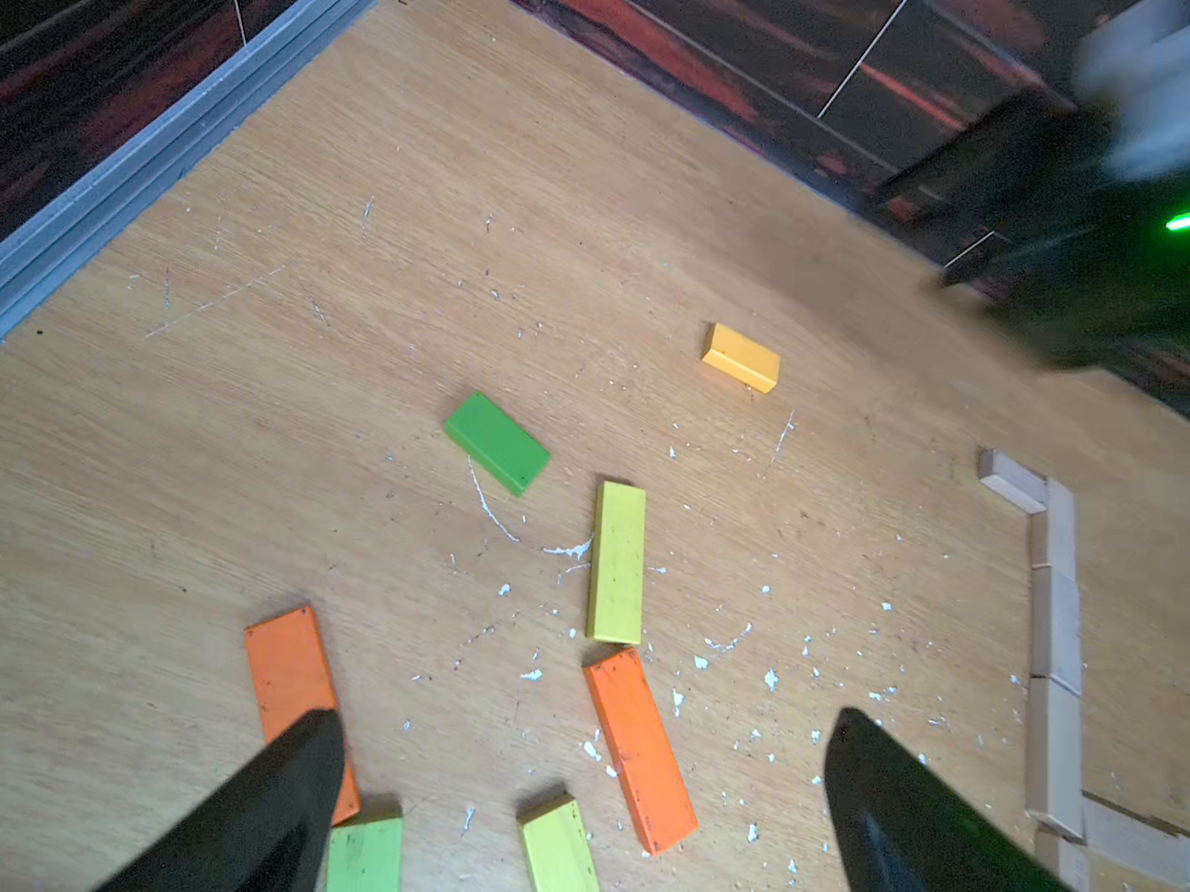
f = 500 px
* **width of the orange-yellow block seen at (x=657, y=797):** 3.2 cm
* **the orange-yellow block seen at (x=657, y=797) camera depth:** 25.7 cm
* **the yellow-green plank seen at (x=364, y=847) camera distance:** 21.4 cm
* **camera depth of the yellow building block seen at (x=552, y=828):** 23.9 cm
